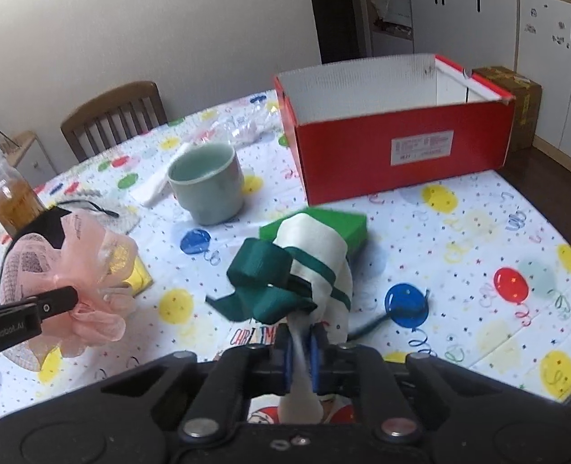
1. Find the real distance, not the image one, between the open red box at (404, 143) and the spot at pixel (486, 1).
roughly 1984 millimetres
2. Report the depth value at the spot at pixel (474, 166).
roughly 376 millimetres
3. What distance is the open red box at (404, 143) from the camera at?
roughly 342 millimetres
